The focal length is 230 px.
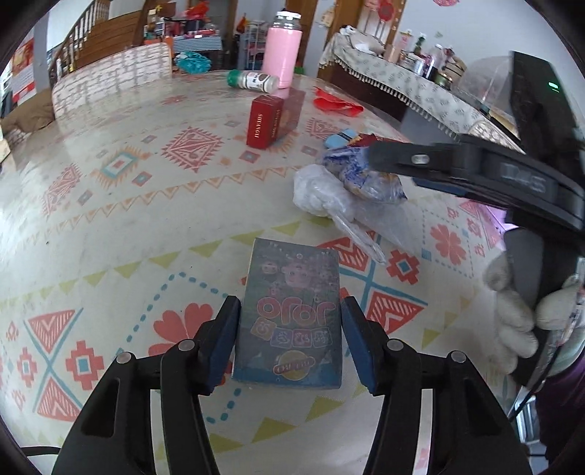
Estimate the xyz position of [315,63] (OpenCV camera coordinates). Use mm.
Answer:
(302, -2289, 2177)

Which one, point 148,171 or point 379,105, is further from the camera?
point 379,105

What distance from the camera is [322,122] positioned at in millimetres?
311

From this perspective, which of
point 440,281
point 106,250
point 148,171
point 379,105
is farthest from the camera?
point 379,105

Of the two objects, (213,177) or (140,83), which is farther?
(140,83)

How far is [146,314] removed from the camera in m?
0.112

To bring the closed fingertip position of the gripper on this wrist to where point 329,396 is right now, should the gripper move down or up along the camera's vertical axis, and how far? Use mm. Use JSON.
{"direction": "down", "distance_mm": 52}

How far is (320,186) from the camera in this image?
14.8 cm

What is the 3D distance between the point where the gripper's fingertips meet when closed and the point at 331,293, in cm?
2.6

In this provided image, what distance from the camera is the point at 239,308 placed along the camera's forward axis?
0.359ft

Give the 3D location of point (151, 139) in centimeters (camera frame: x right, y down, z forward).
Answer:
(-17.9, -13.2, 22.3)

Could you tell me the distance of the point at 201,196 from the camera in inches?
6.95

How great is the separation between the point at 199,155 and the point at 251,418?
9.24 inches

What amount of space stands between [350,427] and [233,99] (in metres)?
0.451

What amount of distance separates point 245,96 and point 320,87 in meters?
0.239

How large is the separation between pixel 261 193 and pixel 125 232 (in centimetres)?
12.1

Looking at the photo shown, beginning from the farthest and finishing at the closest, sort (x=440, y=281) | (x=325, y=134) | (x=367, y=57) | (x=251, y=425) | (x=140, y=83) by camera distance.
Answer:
(x=367, y=57) → (x=140, y=83) → (x=325, y=134) → (x=440, y=281) → (x=251, y=425)

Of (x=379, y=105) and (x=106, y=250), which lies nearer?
(x=106, y=250)

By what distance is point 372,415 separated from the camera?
98 millimetres

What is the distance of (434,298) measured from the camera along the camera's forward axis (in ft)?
0.505

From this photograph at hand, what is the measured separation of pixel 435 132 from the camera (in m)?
1.262

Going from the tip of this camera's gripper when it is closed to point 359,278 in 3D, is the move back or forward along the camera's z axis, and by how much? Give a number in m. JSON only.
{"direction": "forward", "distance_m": 0.024}

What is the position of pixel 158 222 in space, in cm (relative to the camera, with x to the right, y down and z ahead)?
(-10.4, -1.6, 15.4)

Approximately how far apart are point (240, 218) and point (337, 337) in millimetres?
112

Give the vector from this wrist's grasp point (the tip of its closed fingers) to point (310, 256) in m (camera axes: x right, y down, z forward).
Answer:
(0.012, -0.027, 0.003)

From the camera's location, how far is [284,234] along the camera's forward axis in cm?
16.7

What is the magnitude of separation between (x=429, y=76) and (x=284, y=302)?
1390 millimetres
